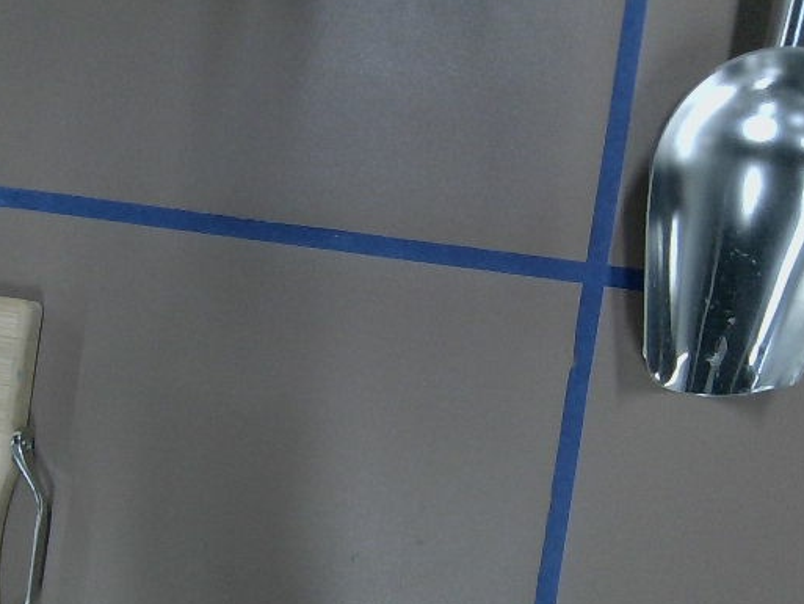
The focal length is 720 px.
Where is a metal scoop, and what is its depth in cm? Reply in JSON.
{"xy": [734, 253], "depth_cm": 31.2}
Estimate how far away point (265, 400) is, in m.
0.347
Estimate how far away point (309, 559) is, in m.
0.347
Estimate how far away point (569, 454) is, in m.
0.340
